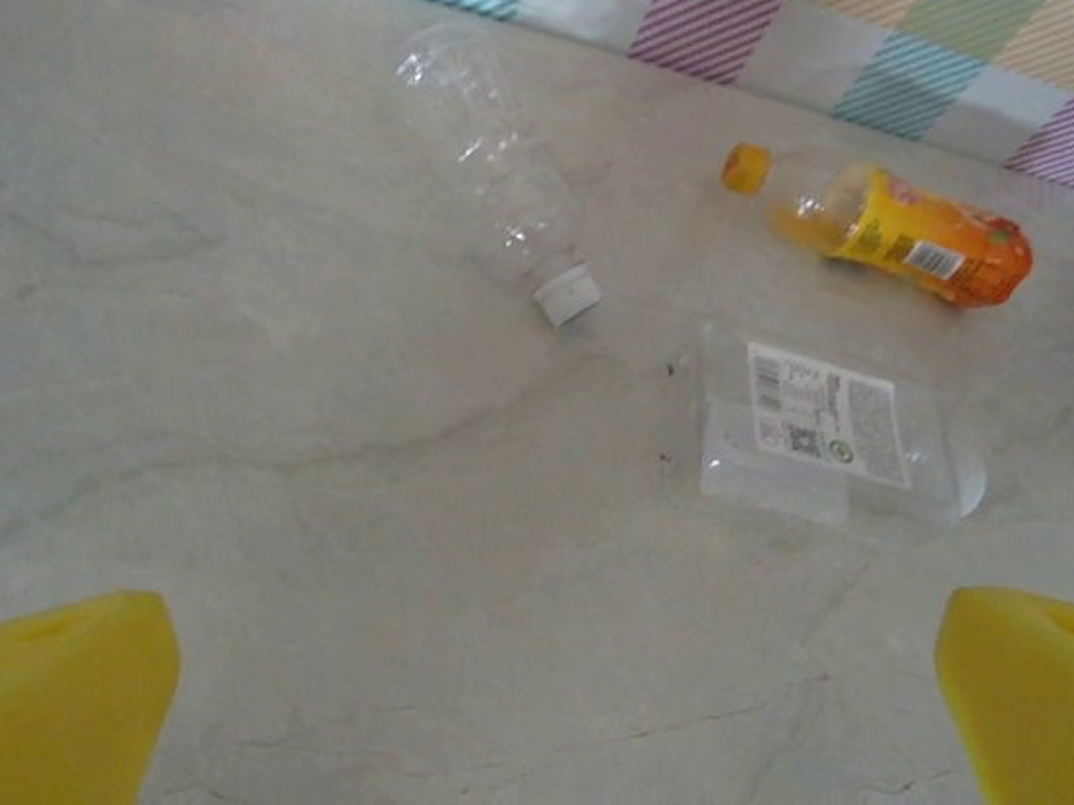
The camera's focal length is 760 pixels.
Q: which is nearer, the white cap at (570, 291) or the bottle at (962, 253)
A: white cap
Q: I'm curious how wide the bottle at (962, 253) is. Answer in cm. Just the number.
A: 5.4
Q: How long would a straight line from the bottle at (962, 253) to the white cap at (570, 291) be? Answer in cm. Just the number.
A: 26.6
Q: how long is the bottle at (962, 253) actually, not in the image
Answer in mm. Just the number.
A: 204
